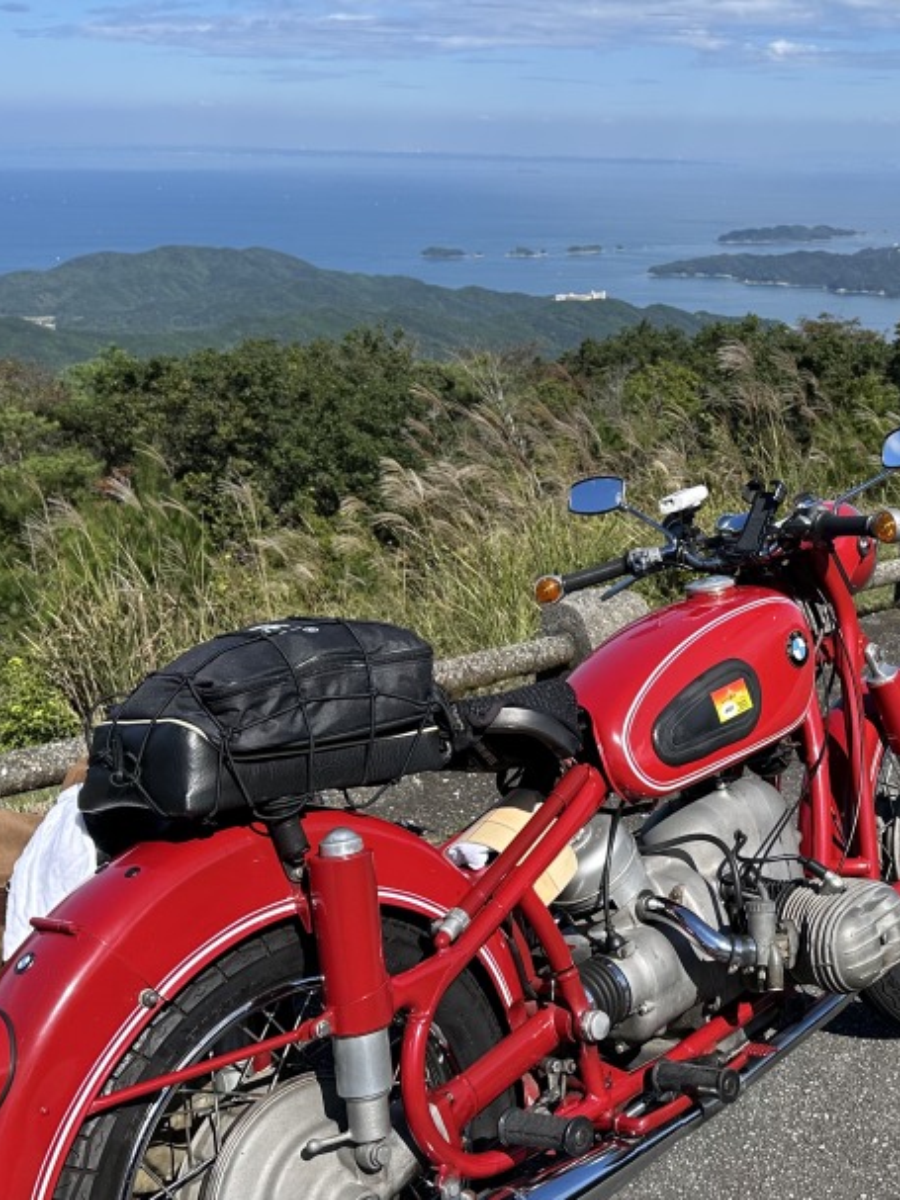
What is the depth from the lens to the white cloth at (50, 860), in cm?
266.4
